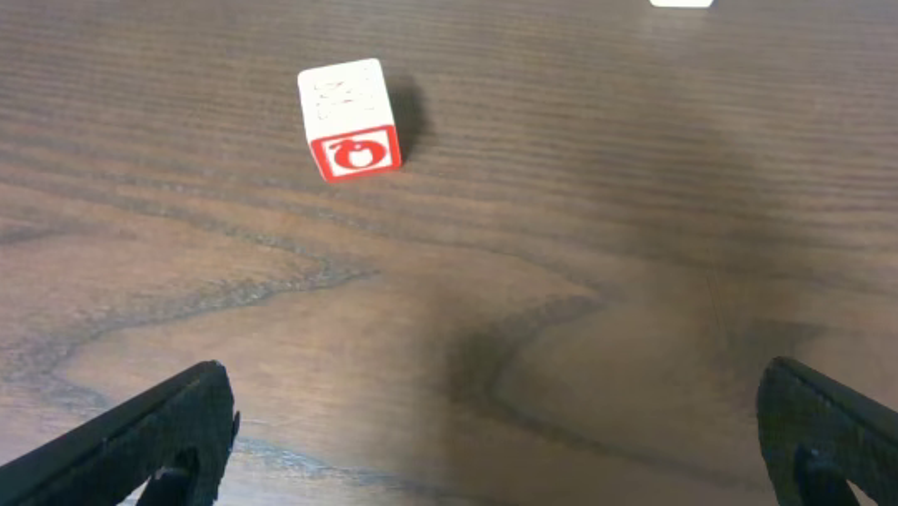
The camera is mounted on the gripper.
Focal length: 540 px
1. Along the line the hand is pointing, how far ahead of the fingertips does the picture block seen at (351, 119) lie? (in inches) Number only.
4.2
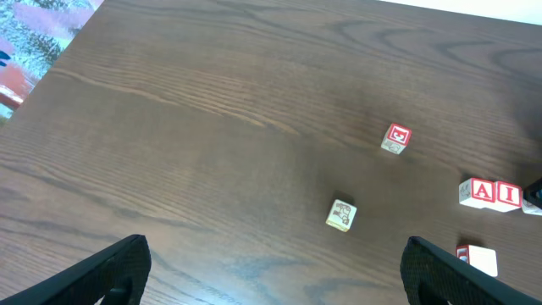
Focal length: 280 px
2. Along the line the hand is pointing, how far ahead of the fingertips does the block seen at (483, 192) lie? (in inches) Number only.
9.2
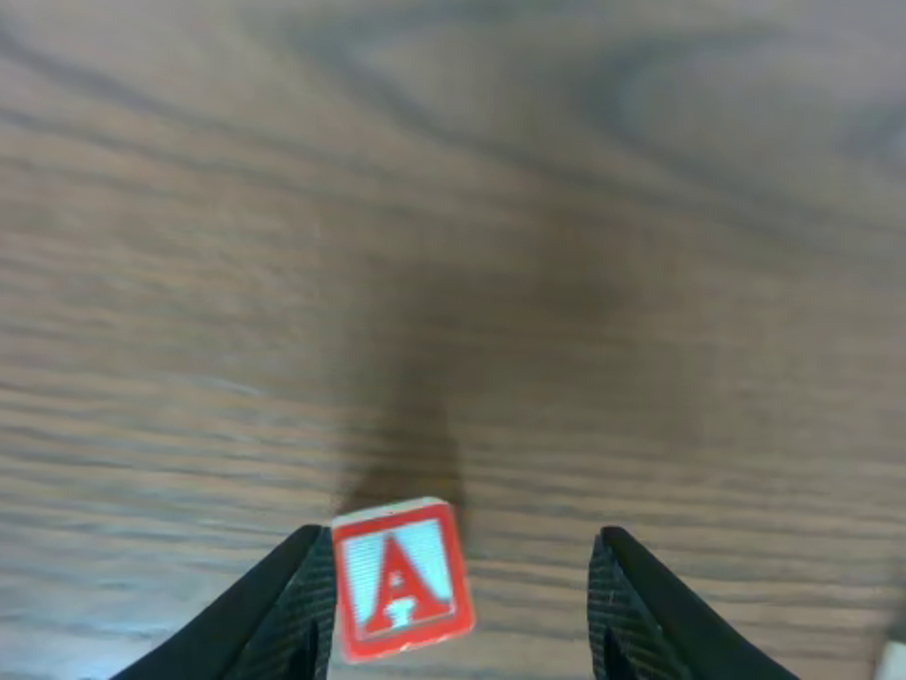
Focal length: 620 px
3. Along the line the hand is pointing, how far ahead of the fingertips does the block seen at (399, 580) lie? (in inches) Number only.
1.0
